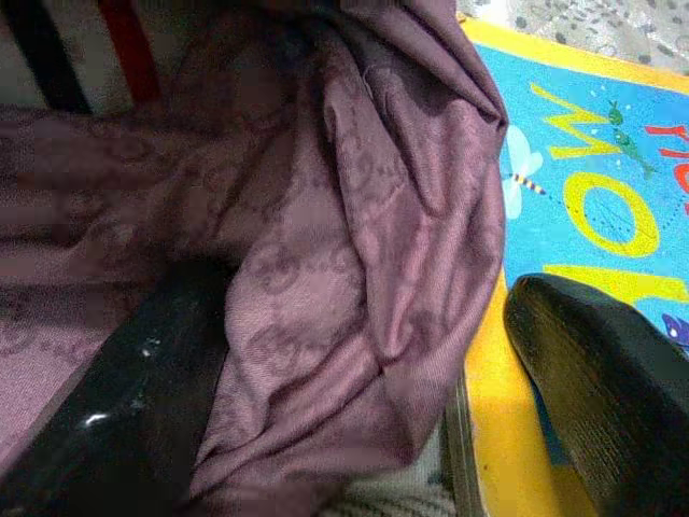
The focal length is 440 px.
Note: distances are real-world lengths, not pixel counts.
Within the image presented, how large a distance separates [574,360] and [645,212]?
0.086 meters

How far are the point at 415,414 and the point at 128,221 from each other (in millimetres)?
64

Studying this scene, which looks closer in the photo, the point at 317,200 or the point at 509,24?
the point at 317,200

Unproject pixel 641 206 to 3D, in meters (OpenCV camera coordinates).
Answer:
(0.091, -0.016, 0.135)

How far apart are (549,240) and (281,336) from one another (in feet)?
0.270

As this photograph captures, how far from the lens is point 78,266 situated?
0.080 meters

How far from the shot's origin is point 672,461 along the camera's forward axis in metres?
0.055

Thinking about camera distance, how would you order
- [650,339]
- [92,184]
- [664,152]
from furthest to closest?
[664,152] → [92,184] → [650,339]

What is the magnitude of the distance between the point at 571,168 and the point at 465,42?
0.062 metres

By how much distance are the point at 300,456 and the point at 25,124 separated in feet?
0.266

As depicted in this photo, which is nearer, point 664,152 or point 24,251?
point 24,251

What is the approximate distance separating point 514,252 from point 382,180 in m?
0.046

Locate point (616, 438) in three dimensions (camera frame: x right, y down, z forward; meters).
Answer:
(0.041, 0.028, 0.065)

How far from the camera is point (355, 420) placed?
0.079 metres

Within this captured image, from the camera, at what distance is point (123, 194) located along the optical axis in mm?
86

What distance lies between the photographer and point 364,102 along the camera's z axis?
0.319ft

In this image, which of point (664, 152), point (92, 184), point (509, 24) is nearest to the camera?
point (92, 184)

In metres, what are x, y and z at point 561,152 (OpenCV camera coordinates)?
(0.069, -0.034, 0.140)

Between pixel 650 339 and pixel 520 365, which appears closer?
pixel 650 339

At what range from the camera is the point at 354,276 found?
0.282 ft

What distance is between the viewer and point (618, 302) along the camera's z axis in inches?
2.96

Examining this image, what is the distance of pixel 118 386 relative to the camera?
0.058m

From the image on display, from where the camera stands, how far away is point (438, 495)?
0.273ft
